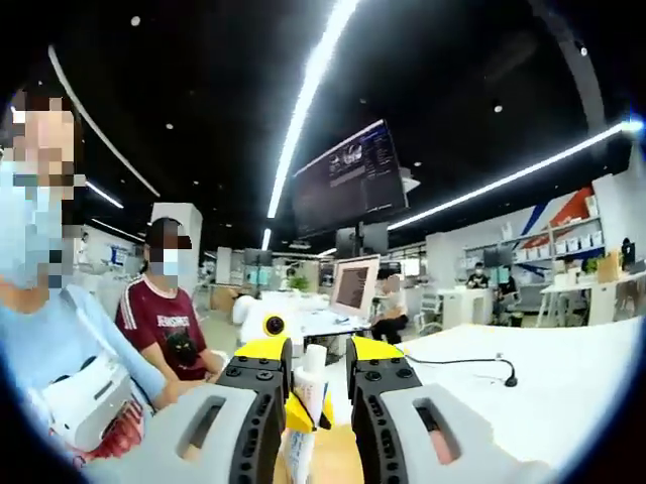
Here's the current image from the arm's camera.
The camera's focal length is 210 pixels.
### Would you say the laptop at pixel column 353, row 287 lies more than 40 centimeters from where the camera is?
Yes

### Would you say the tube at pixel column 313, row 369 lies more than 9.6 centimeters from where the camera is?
Yes

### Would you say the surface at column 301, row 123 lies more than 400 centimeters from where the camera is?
No

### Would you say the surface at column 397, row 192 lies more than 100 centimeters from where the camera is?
No

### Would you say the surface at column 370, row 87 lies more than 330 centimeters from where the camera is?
No

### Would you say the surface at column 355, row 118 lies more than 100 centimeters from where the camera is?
Yes

